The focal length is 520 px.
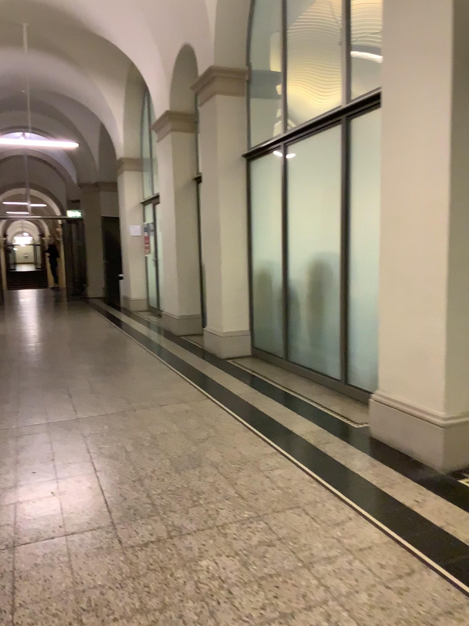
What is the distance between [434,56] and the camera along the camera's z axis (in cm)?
261

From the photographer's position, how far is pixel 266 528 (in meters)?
2.18

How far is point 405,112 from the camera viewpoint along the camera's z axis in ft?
9.14

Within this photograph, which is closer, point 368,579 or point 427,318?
point 368,579

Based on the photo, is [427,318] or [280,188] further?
[280,188]

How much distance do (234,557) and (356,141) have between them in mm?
2933

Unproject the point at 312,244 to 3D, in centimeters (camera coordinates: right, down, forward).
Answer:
(67, -52, 441)

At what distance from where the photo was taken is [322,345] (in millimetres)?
4395

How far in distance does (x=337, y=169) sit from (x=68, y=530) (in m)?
3.07

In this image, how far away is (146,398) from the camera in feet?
13.5

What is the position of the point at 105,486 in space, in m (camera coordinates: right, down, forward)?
(-0.65, 0.91, 2.60)

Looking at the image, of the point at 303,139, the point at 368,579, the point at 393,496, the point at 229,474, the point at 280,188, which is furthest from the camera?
the point at 280,188

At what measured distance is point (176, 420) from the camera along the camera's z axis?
3.59m

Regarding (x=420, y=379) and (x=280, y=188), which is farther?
(x=280, y=188)

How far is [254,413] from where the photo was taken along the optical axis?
3.70 m

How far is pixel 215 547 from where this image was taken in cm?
204

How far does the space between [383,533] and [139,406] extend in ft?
7.38

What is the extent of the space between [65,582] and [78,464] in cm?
108

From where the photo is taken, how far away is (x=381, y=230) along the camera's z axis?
9.88 ft

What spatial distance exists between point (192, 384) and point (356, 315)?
5.01 ft

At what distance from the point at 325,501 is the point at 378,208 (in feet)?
5.78

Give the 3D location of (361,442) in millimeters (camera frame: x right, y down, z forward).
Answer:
(766, 816, 3104)

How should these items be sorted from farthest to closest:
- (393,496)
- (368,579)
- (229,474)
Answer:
1. (229,474)
2. (393,496)
3. (368,579)
